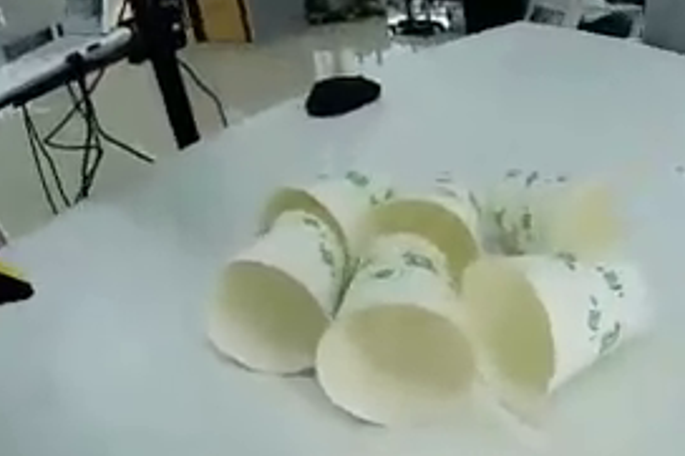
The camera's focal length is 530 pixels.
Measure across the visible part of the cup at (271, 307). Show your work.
Physical size ≈ 9.1 cm
Edges: (247, 365), (309, 216)
Size in pixels = √((309 − 247)² + (365 − 216)²) = 161 px
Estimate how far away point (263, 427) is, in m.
0.267
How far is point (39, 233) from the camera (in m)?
0.513
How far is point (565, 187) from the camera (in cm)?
27.9
